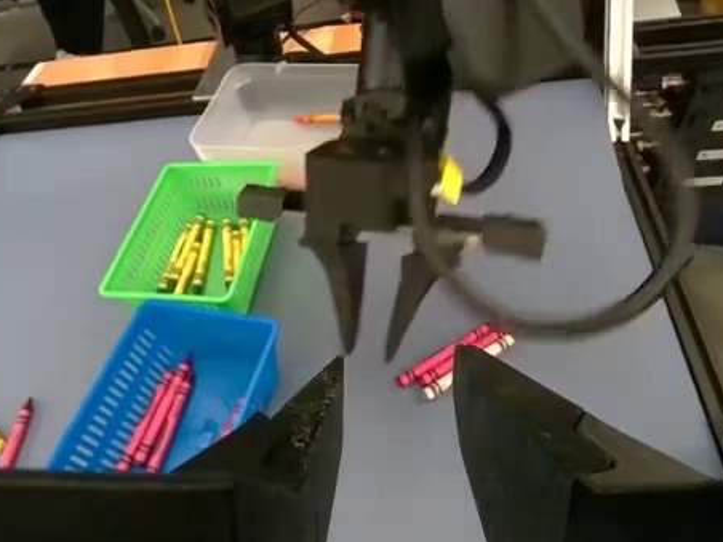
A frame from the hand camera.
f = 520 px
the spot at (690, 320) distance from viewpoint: 37.9 cm
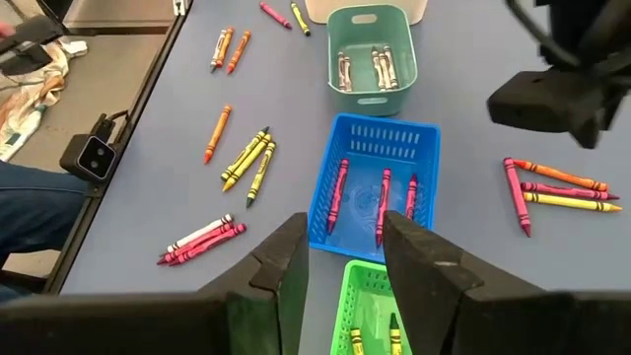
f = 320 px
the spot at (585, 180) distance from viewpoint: 33.7 cm
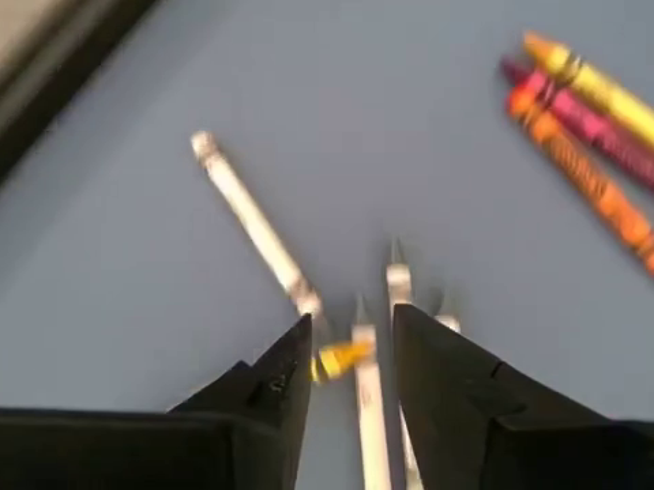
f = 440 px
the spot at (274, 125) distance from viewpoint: 17.0 cm
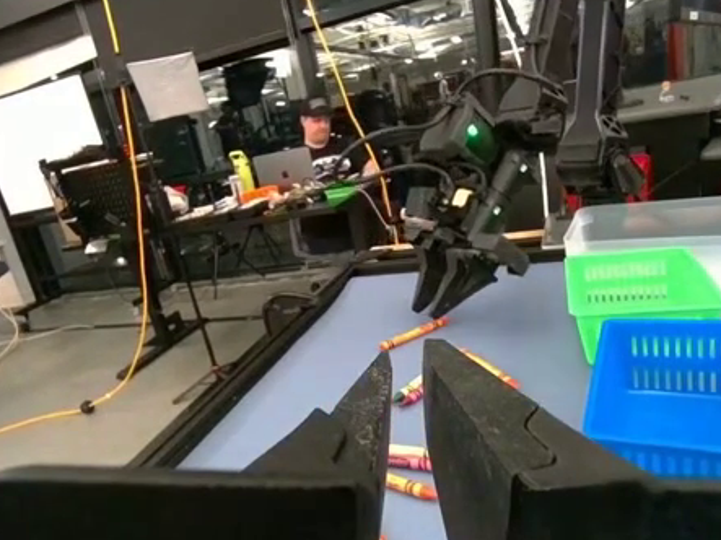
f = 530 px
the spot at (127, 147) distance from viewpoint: 220.9 cm
